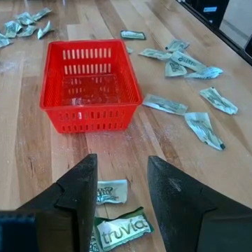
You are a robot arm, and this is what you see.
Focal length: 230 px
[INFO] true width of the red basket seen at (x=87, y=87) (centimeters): 11.4
